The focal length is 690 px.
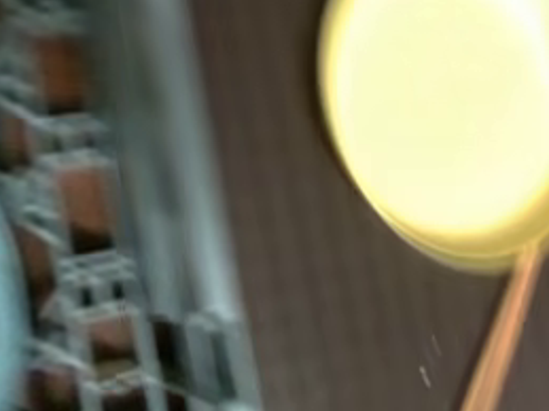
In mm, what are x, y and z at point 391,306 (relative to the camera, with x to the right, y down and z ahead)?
(62, 54, 366)

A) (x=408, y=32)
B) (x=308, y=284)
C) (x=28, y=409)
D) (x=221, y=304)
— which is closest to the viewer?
(x=221, y=304)

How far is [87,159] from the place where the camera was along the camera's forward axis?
0.306 m

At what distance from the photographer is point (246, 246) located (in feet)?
1.107

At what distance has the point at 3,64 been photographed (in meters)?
0.290

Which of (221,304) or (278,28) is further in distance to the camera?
(278,28)

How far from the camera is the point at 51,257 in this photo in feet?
0.953

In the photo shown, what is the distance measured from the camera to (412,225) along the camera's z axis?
1.228ft

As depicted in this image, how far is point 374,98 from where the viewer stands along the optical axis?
14.63 inches

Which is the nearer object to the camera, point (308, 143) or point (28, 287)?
point (28, 287)

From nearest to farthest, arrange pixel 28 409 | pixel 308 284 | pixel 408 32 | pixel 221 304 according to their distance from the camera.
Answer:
pixel 221 304 < pixel 28 409 < pixel 308 284 < pixel 408 32

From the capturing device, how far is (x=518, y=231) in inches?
15.66

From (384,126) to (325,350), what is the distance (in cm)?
12.3

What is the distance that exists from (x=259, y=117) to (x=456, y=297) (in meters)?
0.149

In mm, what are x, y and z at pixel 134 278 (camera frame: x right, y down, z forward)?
(-61, 32, 299)

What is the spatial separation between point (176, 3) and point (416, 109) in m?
0.187

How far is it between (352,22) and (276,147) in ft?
0.256

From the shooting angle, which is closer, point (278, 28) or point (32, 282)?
point (32, 282)

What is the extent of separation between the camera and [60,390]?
0.964ft

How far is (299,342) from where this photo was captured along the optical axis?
34.2cm

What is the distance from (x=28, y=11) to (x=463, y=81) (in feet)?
0.780

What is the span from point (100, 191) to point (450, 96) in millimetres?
205

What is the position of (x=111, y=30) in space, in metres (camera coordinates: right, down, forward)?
(-0.063, -0.067, 0.265)
